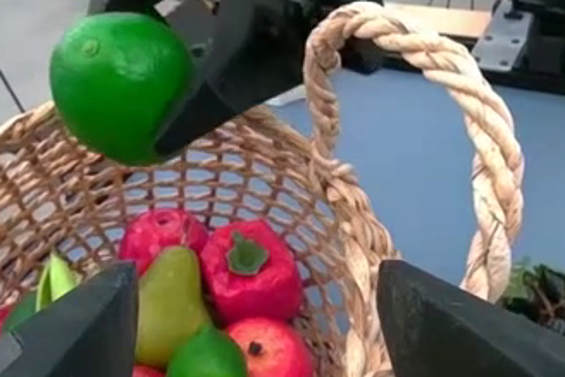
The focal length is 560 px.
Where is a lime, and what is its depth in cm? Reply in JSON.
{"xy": [119, 67], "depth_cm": 22.7}
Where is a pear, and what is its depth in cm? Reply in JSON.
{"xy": [173, 317], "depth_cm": 38.1}
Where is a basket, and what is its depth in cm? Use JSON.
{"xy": [26, 197], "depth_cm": 39.8}
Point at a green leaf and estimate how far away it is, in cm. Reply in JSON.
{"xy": [248, 255], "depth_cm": 40.0}
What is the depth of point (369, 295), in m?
0.218
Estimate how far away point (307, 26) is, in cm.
22.0
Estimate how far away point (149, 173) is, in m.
0.434
